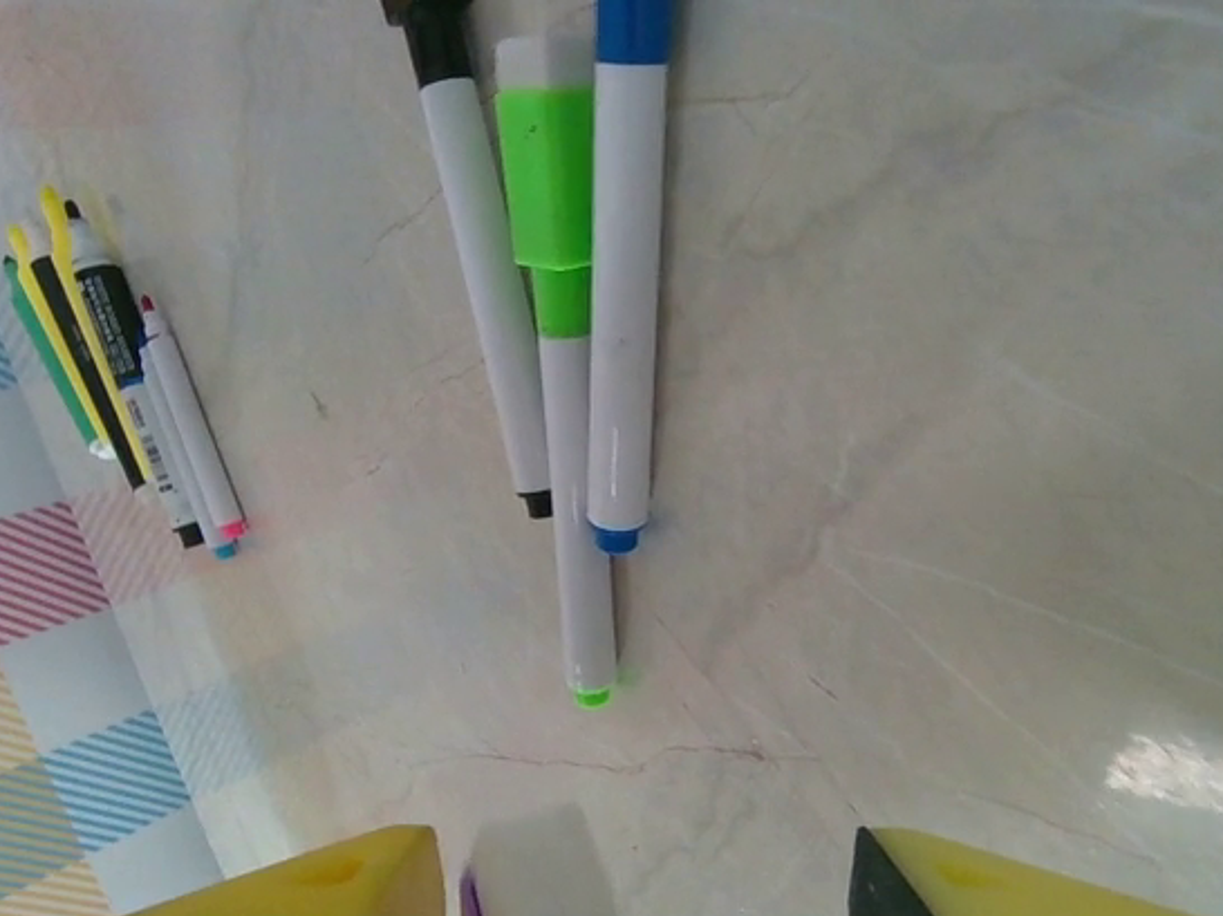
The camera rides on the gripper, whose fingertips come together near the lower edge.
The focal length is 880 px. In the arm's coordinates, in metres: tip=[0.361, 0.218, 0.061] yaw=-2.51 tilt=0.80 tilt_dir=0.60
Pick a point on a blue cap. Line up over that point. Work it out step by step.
Blue cap: pixel (648, 34)
Spot straight below the gripper: (894, 687)
Error right in the picture ≈ -0.037 m
Error up in the picture ≈ 0.082 m
Picture right, in the arm's axes = (cos(yaw), sin(yaw)) = (cos(-2.51), sin(-2.51)) = (-0.807, -0.590)
Picture up, in the arm's axes = (-sin(yaw), cos(yaw)) = (0.590, -0.807)
Move = error right · picture right + error up · picture up = -0.037 · (-0.807, -0.590) + 0.082 · (0.590, -0.807) = (0.078, -0.044) m
Target = tip + move = (0.361, 0.218) + (0.078, -0.044) = (0.439, 0.174) m
Distance to move = √(0.078² + (-0.044)²) = 0.090 m
Lined up already (within 0.02 m)? 0.090 ≥ 0.02, so no
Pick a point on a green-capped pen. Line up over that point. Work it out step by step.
Green-capped pen: pixel (543, 72)
Spot straight below the gripper: (894, 687)
Error right in the picture ≈ -0.055 m
Error up in the picture ≈ 0.079 m
Picture right, in the arm's axes = (cos(yaw), sin(yaw)) = (cos(-2.51), sin(-2.51)) = (-0.807, -0.590)
Picture up, in the arm's axes = (-sin(yaw), cos(yaw)) = (0.590, -0.807)
Move = error right · picture right + error up · picture up = -0.055 · (-0.807, -0.590) + 0.079 · (0.590, -0.807) = (0.091, -0.031) m
Target = tip + move = (0.361, 0.218) + (0.091, -0.031) = (0.452, 0.187) m
Distance to move = √(0.091² + (-0.031)²) = 0.096 m
Lined up already (within 0.02 m)? 0.096 ≥ 0.02, so no
